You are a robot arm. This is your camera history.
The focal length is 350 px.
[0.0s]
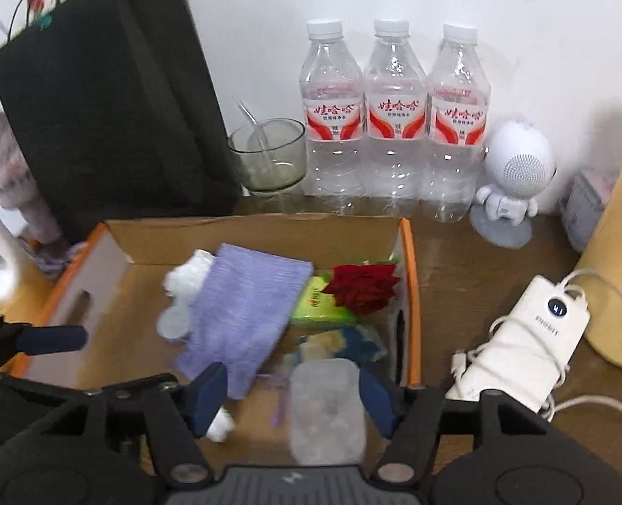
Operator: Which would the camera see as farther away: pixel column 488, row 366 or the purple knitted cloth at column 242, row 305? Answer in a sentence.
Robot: The purple knitted cloth at column 242, row 305, it's more distant.
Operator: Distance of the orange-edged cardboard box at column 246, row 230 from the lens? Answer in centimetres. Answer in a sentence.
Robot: Its depth is about 33.4 cm.
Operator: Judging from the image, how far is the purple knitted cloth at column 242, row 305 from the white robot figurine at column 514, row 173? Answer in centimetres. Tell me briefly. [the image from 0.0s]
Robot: Just about 29.4 cm.
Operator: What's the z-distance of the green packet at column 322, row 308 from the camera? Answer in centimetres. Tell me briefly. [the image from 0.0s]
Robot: 29.9 cm.
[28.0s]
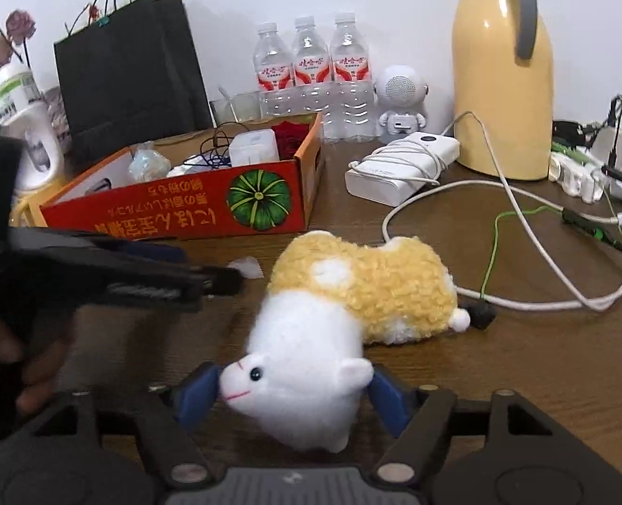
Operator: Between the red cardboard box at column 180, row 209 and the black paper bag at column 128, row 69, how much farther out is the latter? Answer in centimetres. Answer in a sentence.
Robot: Depth difference is 14.8 cm.
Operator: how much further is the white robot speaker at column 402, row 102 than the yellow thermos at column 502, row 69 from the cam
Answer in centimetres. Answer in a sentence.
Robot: It's 18.3 cm deeper.
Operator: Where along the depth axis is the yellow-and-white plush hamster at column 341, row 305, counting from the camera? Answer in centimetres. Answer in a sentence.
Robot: The yellow-and-white plush hamster at column 341, row 305 sits about 14.6 cm away.
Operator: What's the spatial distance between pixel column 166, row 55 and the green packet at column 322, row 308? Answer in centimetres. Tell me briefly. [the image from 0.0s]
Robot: approx 27.9 cm
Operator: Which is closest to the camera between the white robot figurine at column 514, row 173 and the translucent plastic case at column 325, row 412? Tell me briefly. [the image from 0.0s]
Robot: Going with the translucent plastic case.
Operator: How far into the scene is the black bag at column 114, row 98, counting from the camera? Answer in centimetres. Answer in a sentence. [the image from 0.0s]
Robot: The black bag at column 114, row 98 sits about 27.0 cm away.
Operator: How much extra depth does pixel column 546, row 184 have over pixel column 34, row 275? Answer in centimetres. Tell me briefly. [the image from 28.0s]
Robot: Close to 25.2 cm.
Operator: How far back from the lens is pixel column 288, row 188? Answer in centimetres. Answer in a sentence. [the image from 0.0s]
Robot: The depth is 37.9 cm.
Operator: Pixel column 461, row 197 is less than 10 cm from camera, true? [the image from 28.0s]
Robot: No.
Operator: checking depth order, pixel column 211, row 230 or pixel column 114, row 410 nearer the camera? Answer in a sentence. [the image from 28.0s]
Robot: It looks like pixel column 114, row 410 is nearer.
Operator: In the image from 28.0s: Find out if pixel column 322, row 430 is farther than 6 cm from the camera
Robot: Yes.
